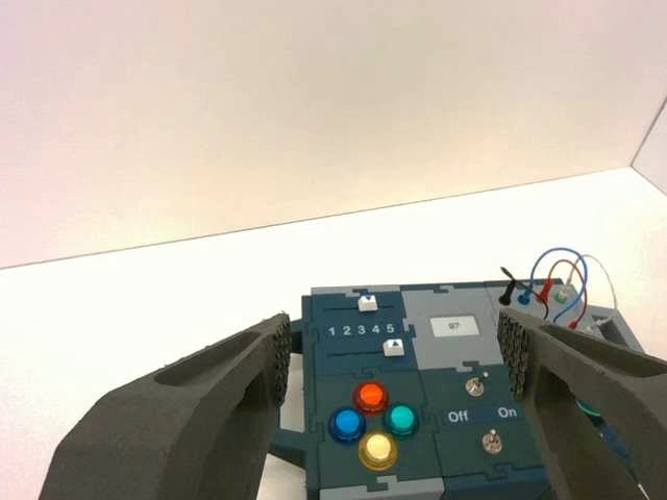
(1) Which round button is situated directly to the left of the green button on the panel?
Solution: The blue button
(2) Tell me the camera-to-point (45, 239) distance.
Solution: 23.5 in, roughly.
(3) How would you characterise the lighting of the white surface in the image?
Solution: Very bright and overexposed
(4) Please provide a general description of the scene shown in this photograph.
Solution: Two dark gripper fingers extend into the view from the lower corners, above a panel of controls resting on a white surface. The panel carries coloured round buttons, sliders, toggle switches, a small display and several cables. A plain pale wall stands behind it.
